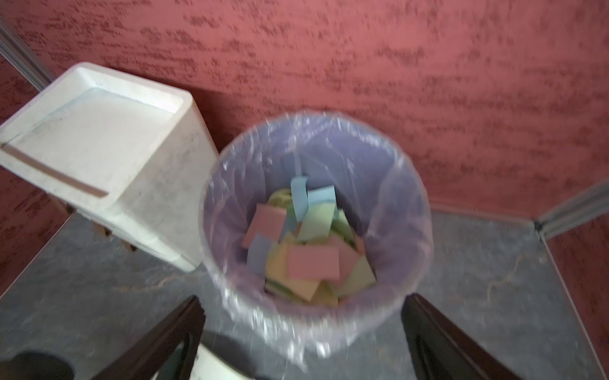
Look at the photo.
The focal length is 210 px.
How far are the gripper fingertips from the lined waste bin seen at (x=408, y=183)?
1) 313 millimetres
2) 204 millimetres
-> 2
